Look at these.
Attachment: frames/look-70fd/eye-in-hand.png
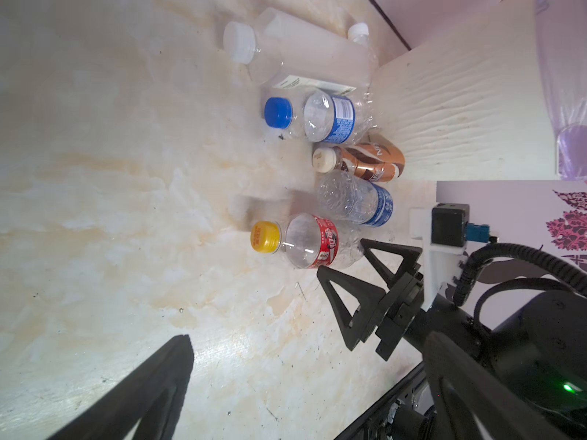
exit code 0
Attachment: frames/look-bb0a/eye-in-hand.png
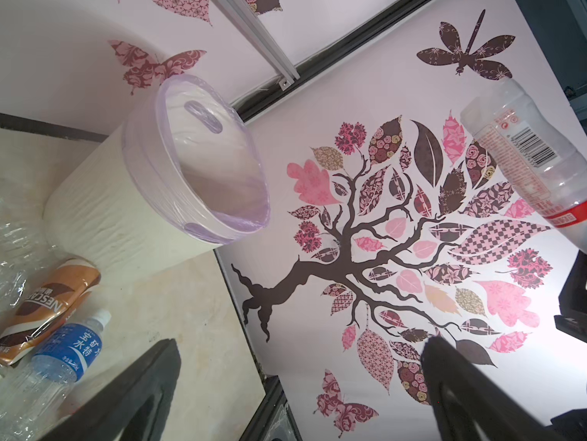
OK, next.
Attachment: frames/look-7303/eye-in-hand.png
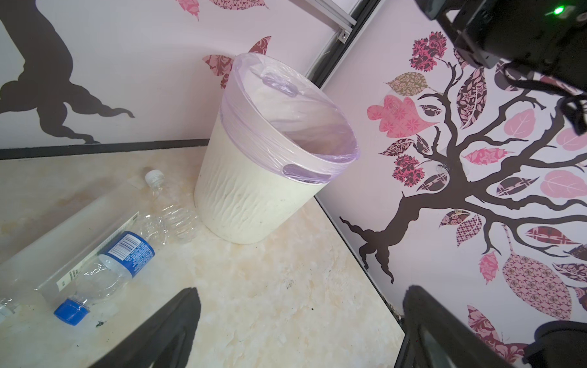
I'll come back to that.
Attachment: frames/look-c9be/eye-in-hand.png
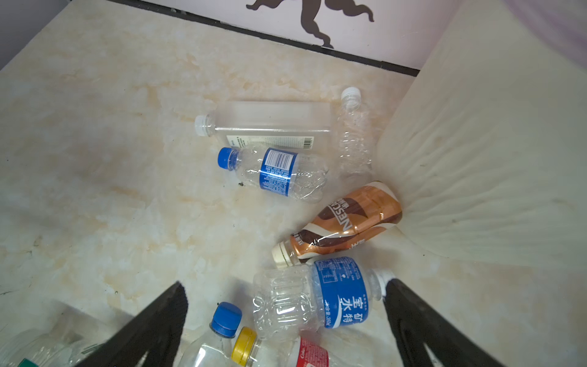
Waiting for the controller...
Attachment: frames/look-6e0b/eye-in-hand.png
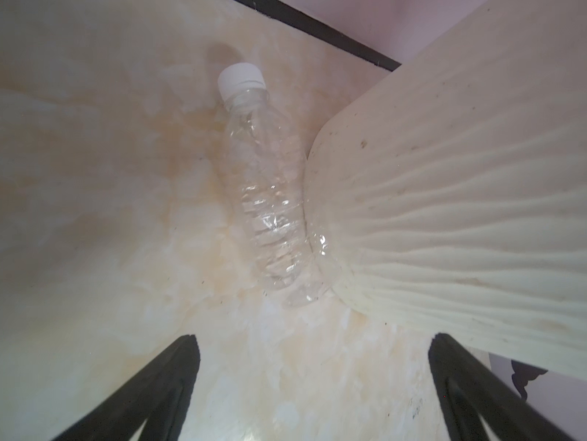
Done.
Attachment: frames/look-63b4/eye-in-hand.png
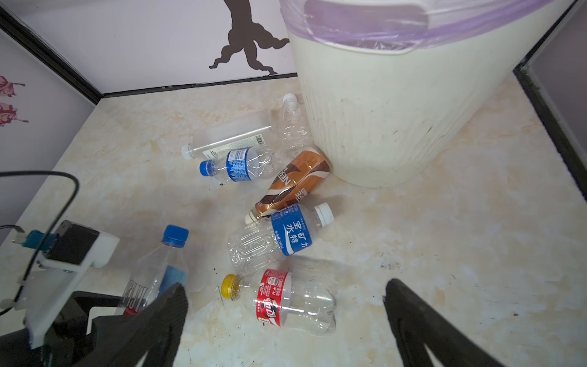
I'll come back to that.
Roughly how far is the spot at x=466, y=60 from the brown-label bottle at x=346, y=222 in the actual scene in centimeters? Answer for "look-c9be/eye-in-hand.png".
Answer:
17.0 cm
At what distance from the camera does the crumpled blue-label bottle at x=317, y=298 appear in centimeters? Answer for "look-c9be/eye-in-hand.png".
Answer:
21.2 cm
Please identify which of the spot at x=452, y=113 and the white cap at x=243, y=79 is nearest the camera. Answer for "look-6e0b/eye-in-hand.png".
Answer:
the spot at x=452, y=113
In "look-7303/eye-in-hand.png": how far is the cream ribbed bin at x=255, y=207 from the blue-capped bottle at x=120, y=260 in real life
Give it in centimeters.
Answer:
20.5 cm
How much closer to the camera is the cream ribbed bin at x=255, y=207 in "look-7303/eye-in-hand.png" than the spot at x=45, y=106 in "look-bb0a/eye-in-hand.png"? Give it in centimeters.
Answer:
9.9 cm
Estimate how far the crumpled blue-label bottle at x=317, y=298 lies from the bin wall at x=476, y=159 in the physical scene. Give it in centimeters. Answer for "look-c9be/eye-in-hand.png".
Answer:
17.8 cm
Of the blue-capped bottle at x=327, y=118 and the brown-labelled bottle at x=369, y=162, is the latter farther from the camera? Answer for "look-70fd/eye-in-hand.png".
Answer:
yes
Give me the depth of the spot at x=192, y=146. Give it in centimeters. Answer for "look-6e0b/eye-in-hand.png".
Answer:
17.2 cm
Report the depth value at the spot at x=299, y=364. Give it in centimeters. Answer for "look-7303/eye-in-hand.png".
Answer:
42.9 cm
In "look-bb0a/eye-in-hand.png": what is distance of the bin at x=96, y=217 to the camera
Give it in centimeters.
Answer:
38.3 cm
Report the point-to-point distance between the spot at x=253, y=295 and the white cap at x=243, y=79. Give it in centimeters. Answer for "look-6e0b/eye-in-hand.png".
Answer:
15.0 cm
